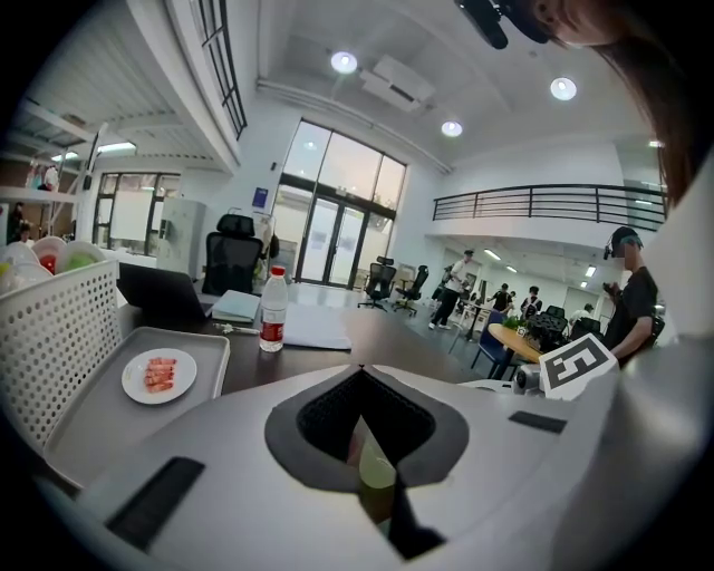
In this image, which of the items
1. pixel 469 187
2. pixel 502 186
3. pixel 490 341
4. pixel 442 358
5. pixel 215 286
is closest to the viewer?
pixel 442 358

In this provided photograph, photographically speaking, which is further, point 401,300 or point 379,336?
point 401,300

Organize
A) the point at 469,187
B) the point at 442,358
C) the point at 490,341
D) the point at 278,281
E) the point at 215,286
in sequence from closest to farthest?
1. the point at 278,281
2. the point at 442,358
3. the point at 215,286
4. the point at 490,341
5. the point at 469,187

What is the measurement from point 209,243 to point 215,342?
1.312 meters

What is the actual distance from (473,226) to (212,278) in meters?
5.147

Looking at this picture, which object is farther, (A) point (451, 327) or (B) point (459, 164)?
(B) point (459, 164)

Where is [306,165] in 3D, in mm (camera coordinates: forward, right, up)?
(3552, -1305, 2872)

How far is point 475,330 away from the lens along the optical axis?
3520mm

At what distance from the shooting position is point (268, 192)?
3.155 metres

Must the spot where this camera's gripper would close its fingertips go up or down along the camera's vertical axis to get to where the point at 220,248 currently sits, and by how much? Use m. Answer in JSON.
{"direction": "up", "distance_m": 0.344}

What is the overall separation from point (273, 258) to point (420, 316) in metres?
3.542

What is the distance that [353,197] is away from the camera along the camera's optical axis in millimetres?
4225

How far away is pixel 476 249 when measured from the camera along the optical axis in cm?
461.9

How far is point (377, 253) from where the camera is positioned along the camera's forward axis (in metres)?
4.828

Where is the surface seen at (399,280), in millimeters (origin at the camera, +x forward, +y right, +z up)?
(3903, 953, 46)

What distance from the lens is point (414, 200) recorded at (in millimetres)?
4615

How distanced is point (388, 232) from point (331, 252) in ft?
5.898

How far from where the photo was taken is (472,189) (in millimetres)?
3777

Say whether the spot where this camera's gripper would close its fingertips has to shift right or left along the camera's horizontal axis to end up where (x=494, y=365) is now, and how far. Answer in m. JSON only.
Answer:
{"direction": "right", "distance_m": 1.311}

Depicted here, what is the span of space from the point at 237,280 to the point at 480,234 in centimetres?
485.0

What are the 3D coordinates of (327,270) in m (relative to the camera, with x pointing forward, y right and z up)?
(4.430, -0.853, 0.320)

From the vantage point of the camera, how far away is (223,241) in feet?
3.900

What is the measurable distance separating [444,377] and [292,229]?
414.7 centimetres

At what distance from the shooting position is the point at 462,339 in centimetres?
296.9

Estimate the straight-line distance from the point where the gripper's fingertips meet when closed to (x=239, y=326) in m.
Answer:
0.521

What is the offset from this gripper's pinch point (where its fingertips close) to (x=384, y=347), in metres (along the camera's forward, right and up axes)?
(0.466, 0.081, -0.180)

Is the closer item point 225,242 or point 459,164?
point 225,242
